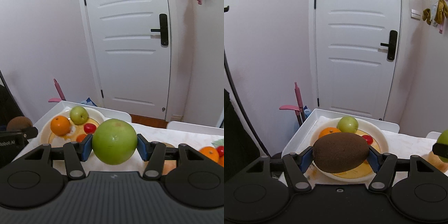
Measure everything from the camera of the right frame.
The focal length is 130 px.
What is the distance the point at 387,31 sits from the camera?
887 mm

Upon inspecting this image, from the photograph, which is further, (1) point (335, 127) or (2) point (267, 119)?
(2) point (267, 119)

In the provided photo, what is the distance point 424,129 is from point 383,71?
2.134 ft

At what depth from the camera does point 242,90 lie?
567mm

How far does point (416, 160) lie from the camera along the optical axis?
0.08 m

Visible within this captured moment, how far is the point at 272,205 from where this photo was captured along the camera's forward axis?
0.04m

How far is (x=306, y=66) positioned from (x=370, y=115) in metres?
0.87

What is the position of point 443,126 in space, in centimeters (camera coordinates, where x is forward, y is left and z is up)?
(45.9, -52.0, -6.4)

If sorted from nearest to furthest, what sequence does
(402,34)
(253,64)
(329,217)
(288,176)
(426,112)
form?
(329,217) → (288,176) → (253,64) → (426,112) → (402,34)

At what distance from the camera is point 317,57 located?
121.5cm

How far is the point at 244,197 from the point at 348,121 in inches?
12.15

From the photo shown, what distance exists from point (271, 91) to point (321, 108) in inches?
31.29

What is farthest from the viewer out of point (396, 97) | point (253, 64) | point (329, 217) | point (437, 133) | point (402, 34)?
point (396, 97)

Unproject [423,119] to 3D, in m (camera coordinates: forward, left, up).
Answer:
(0.719, -0.590, -0.043)

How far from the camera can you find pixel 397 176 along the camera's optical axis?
253 millimetres

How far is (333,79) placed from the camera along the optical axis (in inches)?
51.46

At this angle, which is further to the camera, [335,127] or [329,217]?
[335,127]

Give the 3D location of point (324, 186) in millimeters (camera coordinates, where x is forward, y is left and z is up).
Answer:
(59, 6, -39)

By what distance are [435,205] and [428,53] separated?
1009mm

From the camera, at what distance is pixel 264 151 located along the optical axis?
0.53 metres

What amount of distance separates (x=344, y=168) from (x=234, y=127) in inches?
21.70

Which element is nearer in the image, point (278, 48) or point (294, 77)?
point (278, 48)

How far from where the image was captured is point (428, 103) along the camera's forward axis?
66.8cm
